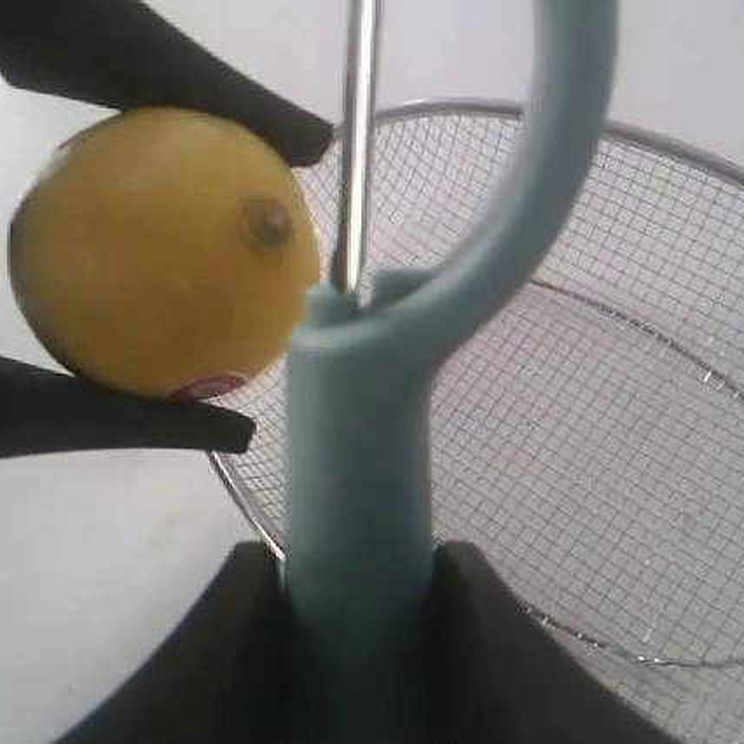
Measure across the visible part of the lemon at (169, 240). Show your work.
True size ≈ 5.1 cm
Edges: (102, 383), (226, 120)
Size in pixels = √((226 - 102)² + (383 - 120)²) = 291 px
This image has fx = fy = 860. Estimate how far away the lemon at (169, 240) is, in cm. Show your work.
Distance from the camera = focal length · true size / size in pixels = 860 · 5.1 / 291 = 15.1 cm
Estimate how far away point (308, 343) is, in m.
0.10
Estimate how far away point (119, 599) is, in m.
0.37
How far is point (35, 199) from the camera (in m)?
0.14
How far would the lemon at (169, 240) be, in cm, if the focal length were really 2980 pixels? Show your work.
Distance from the camera = focal length · true size / size in pixels = 2980 · 5.1 / 291 = 52.2 cm
